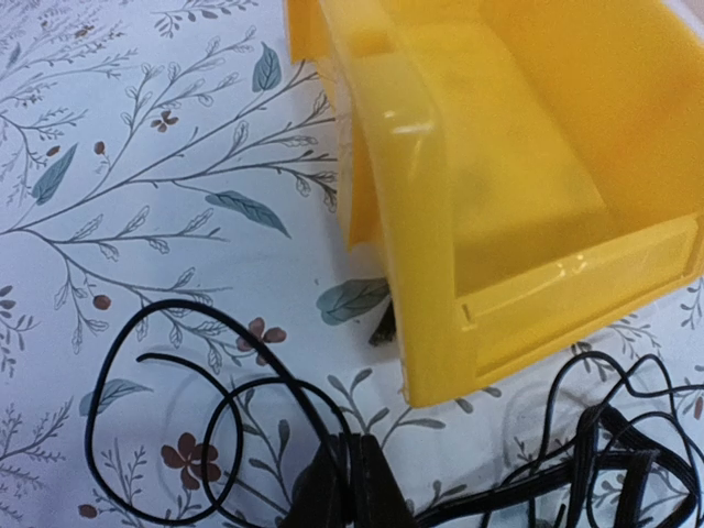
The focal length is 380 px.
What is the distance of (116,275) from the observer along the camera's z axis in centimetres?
11.9

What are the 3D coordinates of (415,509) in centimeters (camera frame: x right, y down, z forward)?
(2.1, 7.8, 9.8)

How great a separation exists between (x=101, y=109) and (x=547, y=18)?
20.9cm

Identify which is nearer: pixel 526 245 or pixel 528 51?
pixel 526 245

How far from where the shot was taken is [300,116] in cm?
14.3

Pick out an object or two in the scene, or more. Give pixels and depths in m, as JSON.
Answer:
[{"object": "yellow plastic bin", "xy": [440, 220], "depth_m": 0.054}]

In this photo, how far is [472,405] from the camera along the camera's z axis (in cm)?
10.9

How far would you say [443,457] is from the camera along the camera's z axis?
0.104 metres

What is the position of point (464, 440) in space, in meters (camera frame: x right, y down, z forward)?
(0.037, 0.057, 0.105)

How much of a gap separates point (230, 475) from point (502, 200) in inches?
5.09

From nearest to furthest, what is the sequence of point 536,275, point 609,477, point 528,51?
1. point 536,275
2. point 609,477
3. point 528,51

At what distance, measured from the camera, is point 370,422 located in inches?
4.21

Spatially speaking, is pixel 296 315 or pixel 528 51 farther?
pixel 528 51

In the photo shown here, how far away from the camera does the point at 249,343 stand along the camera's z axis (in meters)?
0.113

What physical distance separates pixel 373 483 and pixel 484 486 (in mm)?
57

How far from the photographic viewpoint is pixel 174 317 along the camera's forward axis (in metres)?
0.115

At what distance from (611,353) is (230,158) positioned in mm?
163

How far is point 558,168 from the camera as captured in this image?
0.135 metres
